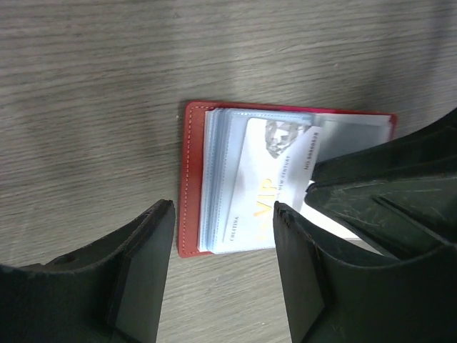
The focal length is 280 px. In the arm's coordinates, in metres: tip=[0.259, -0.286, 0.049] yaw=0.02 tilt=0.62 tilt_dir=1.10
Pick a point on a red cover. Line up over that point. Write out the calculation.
Red cover: at (196, 108)
Where the gripper would land: (208, 187)
Error right in the image ≈ -0.006 m
Error up in the image ≈ 0.048 m
Image right, in the arm's axes = (cos(yaw), sin(yaw)) = (cos(0.02), sin(0.02)) = (1.000, 0.020)
Image up, in the arm's axes = (-sin(yaw), cos(yaw)) = (-0.020, 1.000)
Move = error right × image right + error up × image up = -0.006 × (1.000, 0.020) + 0.048 × (-0.020, 1.000) = (-0.007, 0.048) m
Target = tip + move = (0.259, -0.286) + (-0.007, 0.048) = (0.252, -0.238) m
Length of the move = √((-0.007)² + 0.048²) = 0.049 m
Lined up to begin with (within 0.02 m)? 0.049 ≥ 0.02, so no
